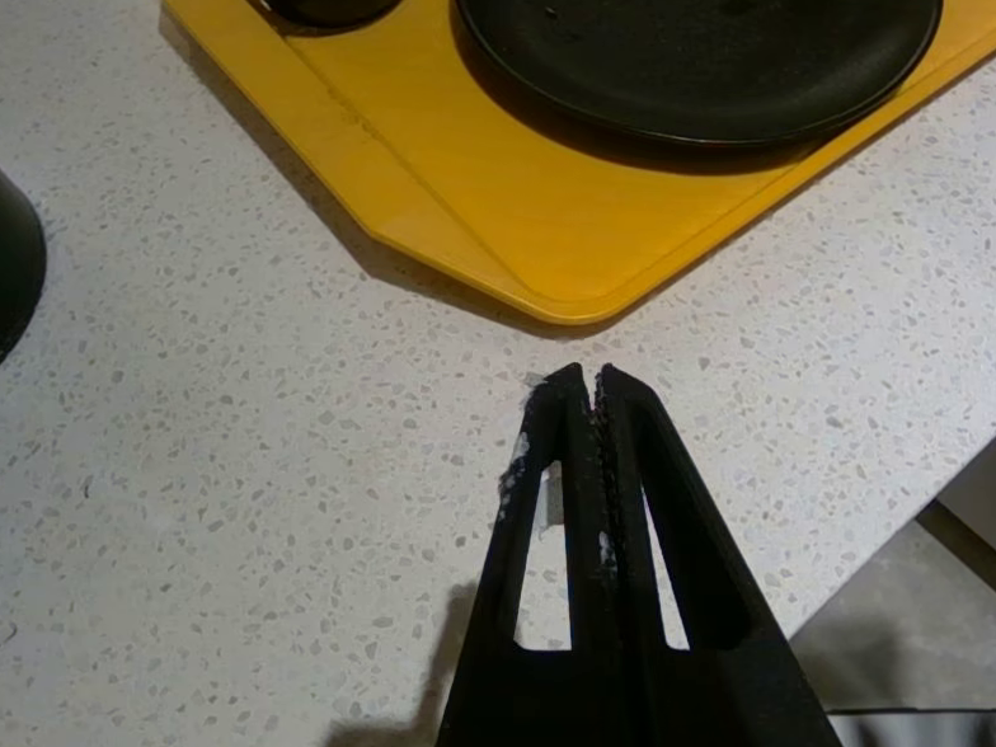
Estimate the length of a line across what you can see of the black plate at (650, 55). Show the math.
True size: about 16.9 cm
Edge pixels: (488, 55), (921, 55)
Size in pixels = 921 - 488 = 433 px
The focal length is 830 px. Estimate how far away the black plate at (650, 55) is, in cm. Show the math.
Depth = focal length * true size / size in pixels = 830 * 16.9 / 433 = 32.4 cm
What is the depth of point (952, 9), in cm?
35.8
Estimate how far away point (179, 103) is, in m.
0.343
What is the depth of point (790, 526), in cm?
25.4
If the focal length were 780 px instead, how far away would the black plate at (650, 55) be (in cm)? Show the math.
Depth = focal length * true size / size in pixels = 780 * 16.9 / 433 = 30.4 cm
